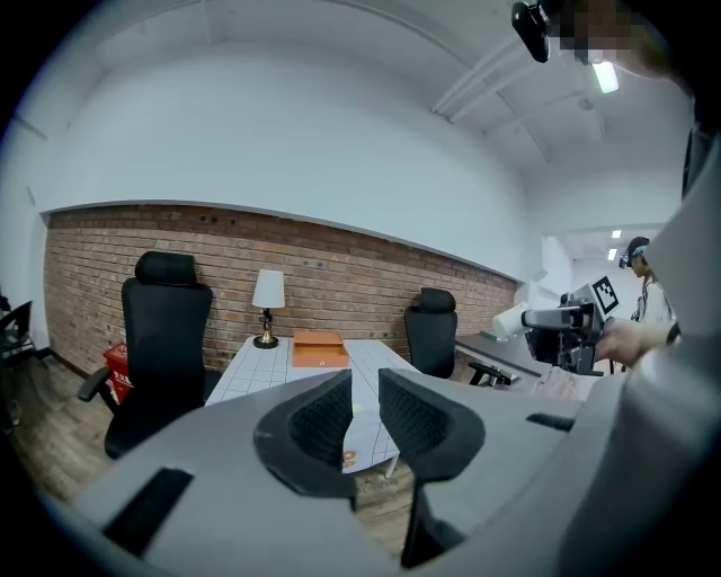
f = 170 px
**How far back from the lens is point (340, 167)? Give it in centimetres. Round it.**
In camera coordinates, point (340, 167) has a depth of 85 centimetres.

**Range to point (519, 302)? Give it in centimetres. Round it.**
Relative to the camera, point (519, 302) sits at a depth of 186 centimetres.

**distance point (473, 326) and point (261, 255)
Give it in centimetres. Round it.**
The estimated distance from point (261, 255) to point (473, 326) is 194 centimetres.

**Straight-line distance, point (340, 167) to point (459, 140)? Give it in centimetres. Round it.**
Taking depth into account, point (340, 167) and point (459, 140) are 131 centimetres apart.

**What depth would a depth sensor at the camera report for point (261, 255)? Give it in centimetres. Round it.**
Along the camera's viewing axis, point (261, 255) is 87 centimetres out.

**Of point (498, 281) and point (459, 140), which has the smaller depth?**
From the camera's viewpoint, the closer of point (498, 281) and point (459, 140) is point (459, 140).

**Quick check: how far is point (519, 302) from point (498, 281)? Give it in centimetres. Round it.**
The distance of point (519, 302) from point (498, 281) is about 67 centimetres.

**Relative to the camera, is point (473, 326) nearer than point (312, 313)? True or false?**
False

